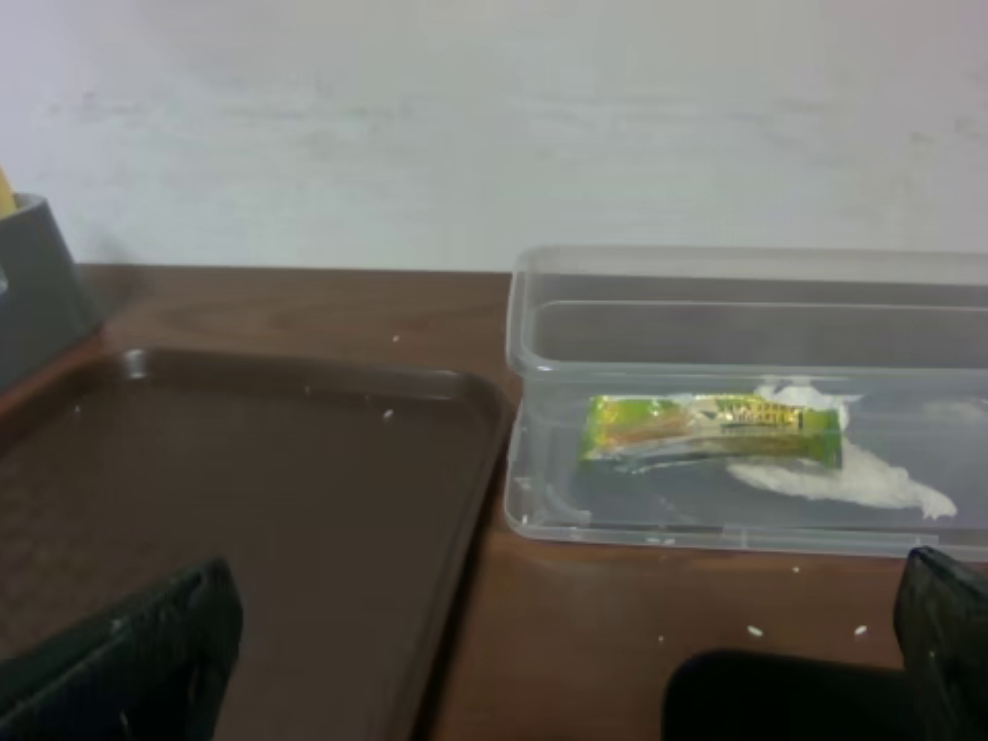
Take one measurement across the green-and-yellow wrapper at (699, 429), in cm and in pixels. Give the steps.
Actual span ≈ 12.8 cm
Edge pixels: (585, 429), (838, 431)
Apparent span = √((838 - 585)² + (431 - 429)²) = 253 px
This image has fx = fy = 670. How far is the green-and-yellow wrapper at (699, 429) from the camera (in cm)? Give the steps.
Depth = focal length × actual span / apparent span = 670 × 12.8 / 253 = 33.9 cm
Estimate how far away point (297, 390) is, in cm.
44.5
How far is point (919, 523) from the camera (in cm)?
33.1
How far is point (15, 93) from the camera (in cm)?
55.3
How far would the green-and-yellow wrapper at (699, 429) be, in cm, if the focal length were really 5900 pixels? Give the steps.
Depth = focal length × actual span / apparent span = 5900 × 12.8 / 253 = 298.5 cm
